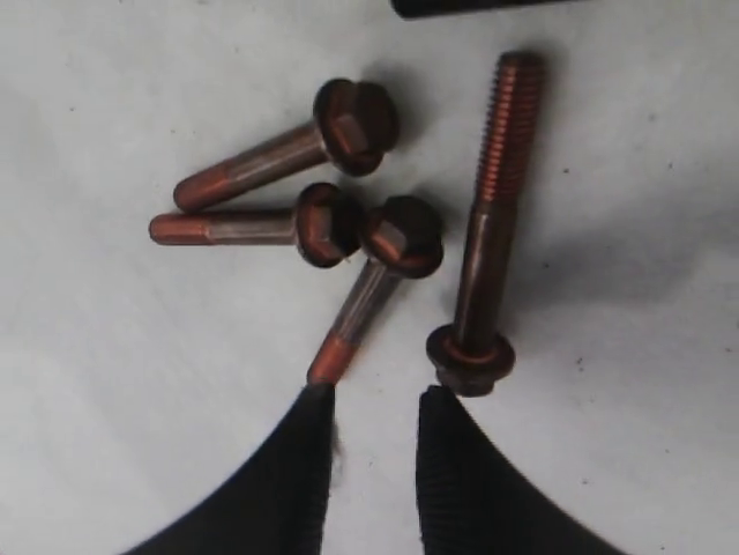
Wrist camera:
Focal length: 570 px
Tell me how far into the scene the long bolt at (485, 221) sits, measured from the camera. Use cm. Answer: 11.6 cm
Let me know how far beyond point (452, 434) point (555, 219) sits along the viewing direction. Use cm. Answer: 2.8 cm
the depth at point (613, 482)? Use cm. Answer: 14.1 cm
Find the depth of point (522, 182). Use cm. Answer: 11.4 cm
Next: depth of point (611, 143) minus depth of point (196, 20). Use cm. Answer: -3.3 cm
